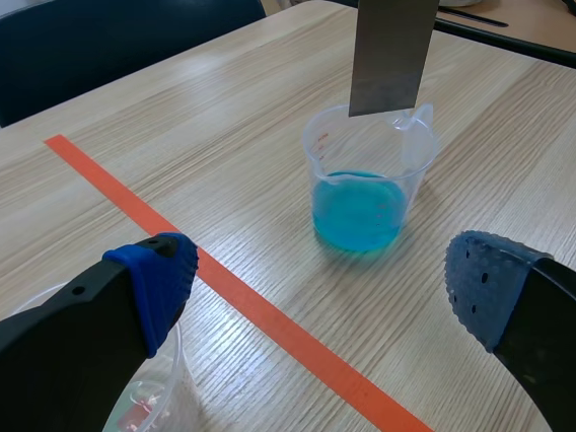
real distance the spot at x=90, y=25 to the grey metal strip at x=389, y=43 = 48.2 centimetres
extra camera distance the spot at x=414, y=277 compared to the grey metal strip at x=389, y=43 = 8.3 centimetres
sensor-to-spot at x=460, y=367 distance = 24.7 centimetres
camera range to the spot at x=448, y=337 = 26.2 centimetres
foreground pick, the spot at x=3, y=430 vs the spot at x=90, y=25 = The spot at x=3, y=430
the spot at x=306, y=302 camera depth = 28.4 centimetres
